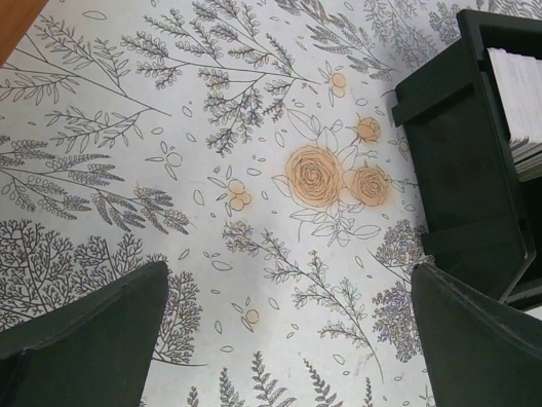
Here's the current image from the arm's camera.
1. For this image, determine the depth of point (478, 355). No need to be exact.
Roughly 9 centimetres.
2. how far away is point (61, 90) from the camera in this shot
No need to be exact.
Estimated at 23 centimetres.
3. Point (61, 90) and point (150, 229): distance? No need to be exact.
My estimate is 8 centimetres.
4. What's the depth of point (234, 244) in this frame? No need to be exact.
Approximately 24 centimetres.
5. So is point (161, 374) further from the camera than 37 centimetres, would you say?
no
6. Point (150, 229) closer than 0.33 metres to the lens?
yes
